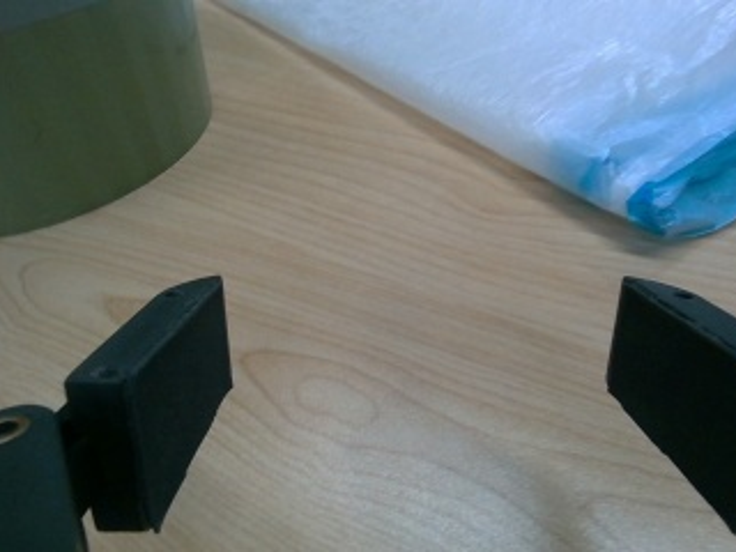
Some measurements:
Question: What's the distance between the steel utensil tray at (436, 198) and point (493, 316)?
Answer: I don't see a steel utensil tray.

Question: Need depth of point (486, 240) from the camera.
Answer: 18.3 centimetres

